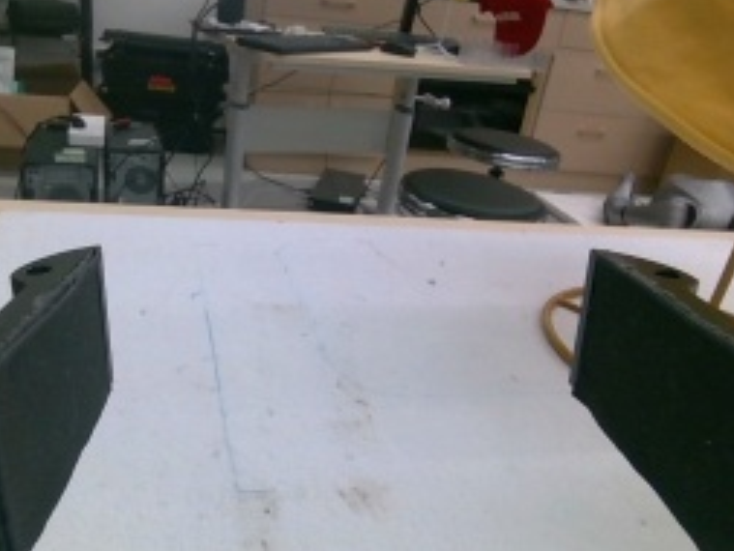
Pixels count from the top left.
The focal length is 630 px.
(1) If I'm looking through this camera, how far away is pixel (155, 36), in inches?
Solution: 102.1
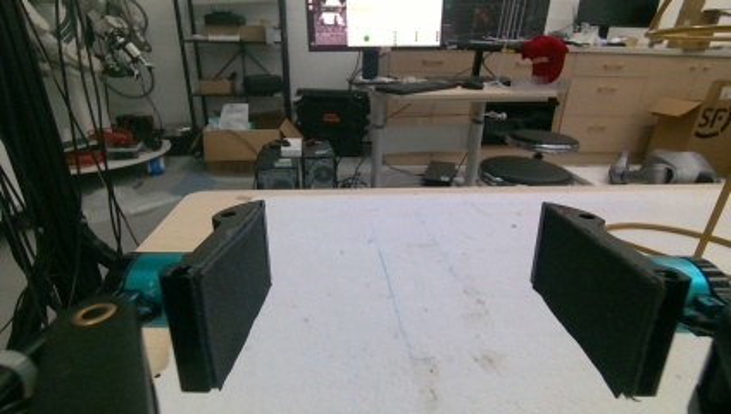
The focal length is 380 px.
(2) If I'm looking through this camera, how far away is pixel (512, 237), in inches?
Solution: 14.0
